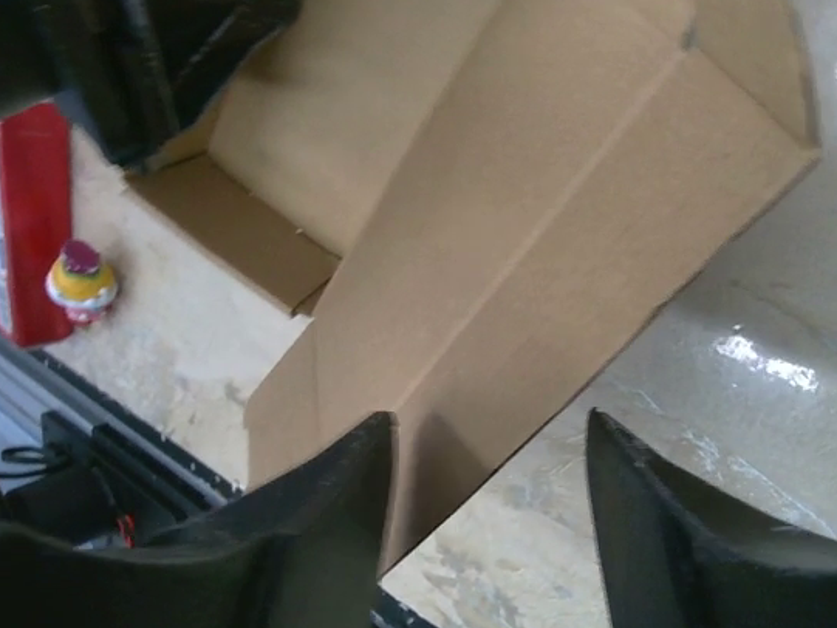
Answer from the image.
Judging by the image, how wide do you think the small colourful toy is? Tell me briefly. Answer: The estimated width of the small colourful toy is 0.04 metres.
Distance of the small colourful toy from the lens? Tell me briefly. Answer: In camera coordinates, the small colourful toy has a depth of 0.40 metres.
